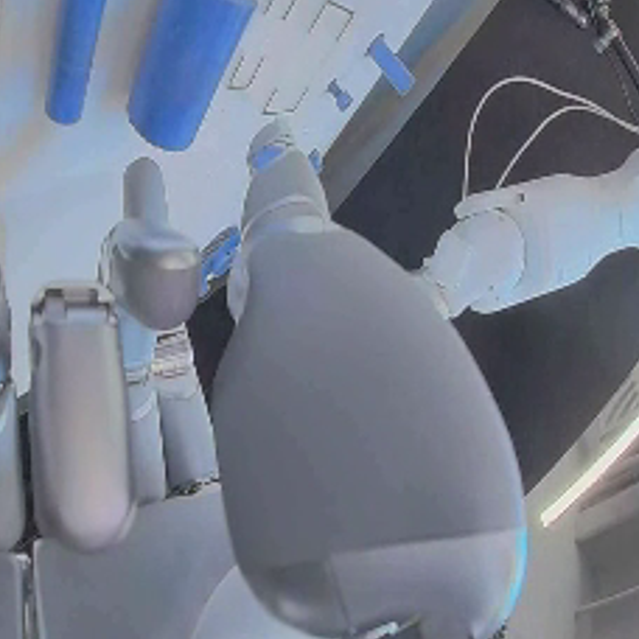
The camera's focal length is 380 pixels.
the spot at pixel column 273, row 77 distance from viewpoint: 190 mm
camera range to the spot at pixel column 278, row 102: 210 mm
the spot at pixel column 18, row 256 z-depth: 145 mm
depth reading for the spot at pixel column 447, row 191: 811 mm
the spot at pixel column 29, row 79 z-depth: 90 mm
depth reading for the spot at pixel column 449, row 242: 430 mm
